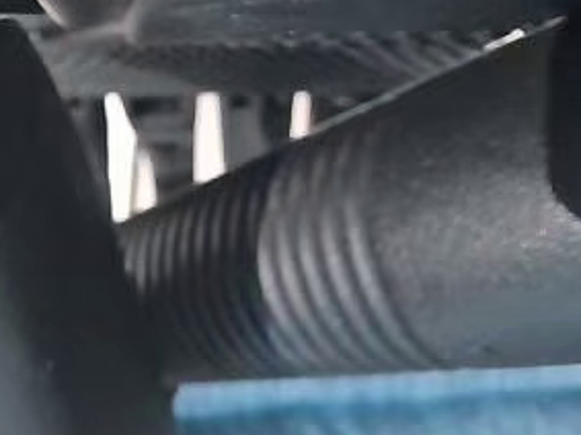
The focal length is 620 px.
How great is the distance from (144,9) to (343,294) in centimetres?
3.8

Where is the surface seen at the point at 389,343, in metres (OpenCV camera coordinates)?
(0.012, 0.015, 0.078)

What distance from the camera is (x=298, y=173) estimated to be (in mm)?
78

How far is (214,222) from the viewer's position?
8.6cm

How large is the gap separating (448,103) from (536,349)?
2.8 centimetres

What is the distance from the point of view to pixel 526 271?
0.07 m

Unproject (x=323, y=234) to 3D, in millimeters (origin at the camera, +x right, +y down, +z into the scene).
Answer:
(4, 2, 75)

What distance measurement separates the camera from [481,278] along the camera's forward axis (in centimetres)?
7.0

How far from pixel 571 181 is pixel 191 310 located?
0.05 m

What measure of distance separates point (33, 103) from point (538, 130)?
0.05 meters

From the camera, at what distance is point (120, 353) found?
2.90 inches

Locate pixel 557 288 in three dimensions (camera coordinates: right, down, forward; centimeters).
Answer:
(2.6, 0.7, 6.8)

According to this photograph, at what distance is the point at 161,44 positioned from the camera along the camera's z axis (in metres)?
0.07

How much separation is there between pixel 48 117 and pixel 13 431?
3.5cm

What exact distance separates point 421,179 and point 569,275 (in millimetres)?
17

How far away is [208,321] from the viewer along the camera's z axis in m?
0.09

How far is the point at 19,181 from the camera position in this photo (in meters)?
0.06

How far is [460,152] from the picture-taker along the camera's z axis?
70 mm
